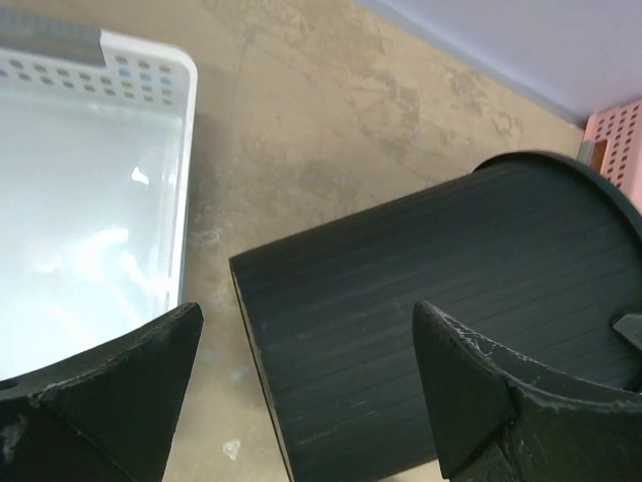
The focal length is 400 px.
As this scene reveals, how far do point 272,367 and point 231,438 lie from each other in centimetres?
17.6

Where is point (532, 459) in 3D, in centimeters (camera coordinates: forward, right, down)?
(6.3, 3.5, 3.6)

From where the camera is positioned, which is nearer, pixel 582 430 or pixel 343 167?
pixel 582 430

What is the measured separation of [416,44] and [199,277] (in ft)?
1.315

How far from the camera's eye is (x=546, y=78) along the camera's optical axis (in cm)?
56.3

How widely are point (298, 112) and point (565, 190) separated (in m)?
0.279

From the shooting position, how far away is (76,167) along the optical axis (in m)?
0.357

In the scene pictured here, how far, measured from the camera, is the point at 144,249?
36.9cm

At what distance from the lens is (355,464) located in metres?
0.231

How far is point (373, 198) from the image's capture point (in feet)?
1.503

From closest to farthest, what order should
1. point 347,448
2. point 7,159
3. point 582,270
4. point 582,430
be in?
point 582,430 → point 347,448 → point 582,270 → point 7,159

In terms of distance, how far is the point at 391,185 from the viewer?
46.8cm

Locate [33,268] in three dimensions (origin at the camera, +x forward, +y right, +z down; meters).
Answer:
(0.340, -0.247, 0.024)

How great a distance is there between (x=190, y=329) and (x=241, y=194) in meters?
0.288

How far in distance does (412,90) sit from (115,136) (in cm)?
34.7

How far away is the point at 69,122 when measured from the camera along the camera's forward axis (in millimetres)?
354

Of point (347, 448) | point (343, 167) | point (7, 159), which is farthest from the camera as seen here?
point (343, 167)

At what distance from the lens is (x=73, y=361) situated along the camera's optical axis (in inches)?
3.52

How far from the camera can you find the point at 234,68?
42.6 cm

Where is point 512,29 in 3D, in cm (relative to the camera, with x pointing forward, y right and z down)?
(50.5, 24.9, -27.4)

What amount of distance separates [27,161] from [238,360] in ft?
0.853

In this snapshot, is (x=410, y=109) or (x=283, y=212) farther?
(x=410, y=109)

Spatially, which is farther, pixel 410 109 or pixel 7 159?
pixel 410 109
